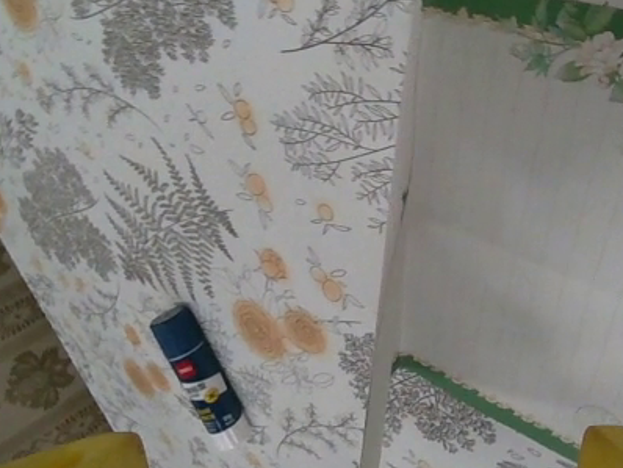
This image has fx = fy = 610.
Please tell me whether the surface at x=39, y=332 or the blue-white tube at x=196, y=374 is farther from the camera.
surface at x=39, y=332
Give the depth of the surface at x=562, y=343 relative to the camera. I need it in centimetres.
21.2
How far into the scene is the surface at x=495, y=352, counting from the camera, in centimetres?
23.6
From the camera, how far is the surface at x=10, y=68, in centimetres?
41.4
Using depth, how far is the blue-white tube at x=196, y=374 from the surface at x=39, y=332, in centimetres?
37.2
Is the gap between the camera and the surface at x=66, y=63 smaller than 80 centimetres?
yes
